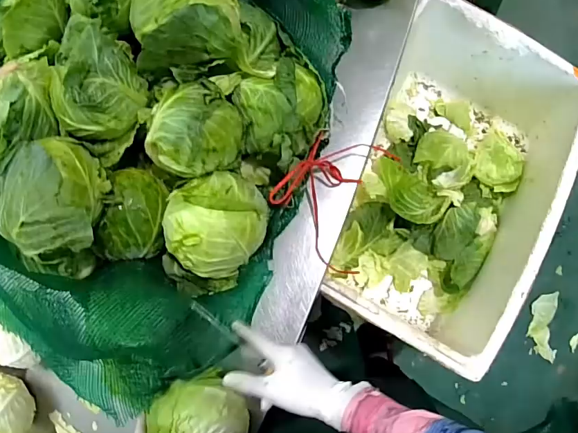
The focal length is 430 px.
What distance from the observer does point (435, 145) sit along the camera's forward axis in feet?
3.26

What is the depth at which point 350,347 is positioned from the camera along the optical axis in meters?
1.28

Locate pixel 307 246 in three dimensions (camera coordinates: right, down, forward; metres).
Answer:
(0.027, 0.043, 0.603)

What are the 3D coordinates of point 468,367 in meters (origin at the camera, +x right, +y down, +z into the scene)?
(0.299, 0.246, 0.628)

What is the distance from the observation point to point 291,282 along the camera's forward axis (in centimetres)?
59.6

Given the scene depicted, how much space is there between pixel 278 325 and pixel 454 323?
0.52m

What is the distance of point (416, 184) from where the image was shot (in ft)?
3.29

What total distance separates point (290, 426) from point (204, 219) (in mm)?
277

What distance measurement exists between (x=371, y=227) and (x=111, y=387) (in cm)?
69.4

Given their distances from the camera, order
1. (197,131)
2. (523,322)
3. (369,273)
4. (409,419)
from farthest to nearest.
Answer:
(523,322), (369,273), (197,131), (409,419)

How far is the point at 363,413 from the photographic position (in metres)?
0.40

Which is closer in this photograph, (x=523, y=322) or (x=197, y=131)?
(x=197, y=131)

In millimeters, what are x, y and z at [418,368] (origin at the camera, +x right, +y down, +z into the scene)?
(415, 480, 1249)

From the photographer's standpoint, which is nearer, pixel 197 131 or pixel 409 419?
pixel 409 419

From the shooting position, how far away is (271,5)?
631mm

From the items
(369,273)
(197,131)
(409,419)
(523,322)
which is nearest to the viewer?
(409,419)

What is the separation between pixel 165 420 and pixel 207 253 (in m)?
0.21

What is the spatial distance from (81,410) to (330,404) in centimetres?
43.7

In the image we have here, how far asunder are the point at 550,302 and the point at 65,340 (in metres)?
1.44

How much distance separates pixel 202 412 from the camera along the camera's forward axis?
0.44m

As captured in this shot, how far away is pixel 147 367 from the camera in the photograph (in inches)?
19.75

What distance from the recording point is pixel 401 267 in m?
0.97
